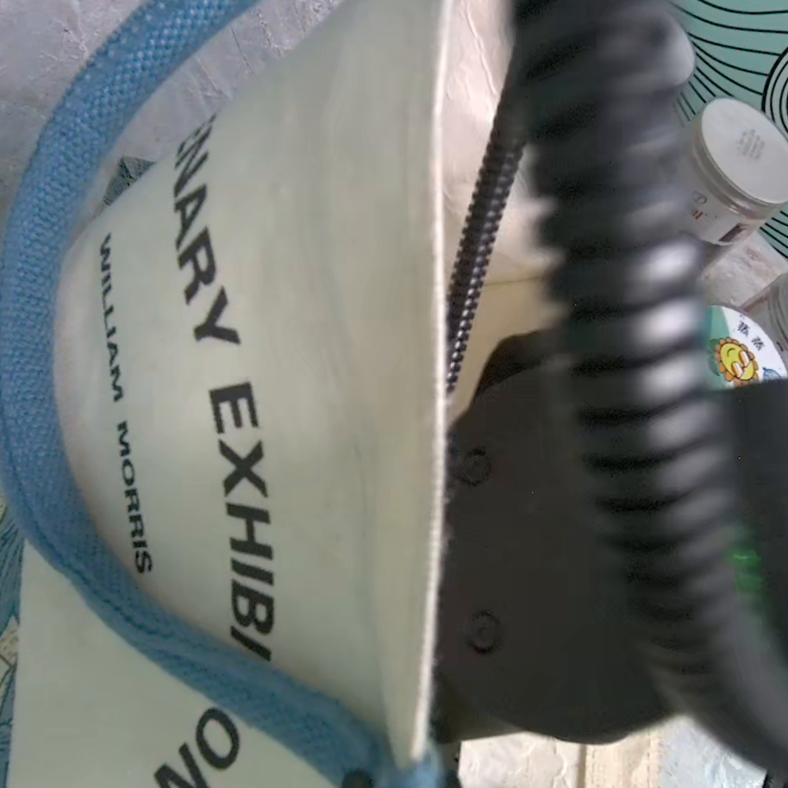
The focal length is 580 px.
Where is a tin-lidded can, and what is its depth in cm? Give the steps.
Location: (739, 165)
Endpoints: (690, 125), (767, 220)
Size in pixels = sqrt((767 - 690)^2 + (220 - 125)^2) = 122 px
True size ≈ 8.0 cm
Distance from the camera = focal length * true size / size in pixels = 580 * 8.0 / 122 = 38.0 cm
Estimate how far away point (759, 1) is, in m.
0.498
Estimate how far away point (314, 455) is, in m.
0.097
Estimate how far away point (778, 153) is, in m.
0.401
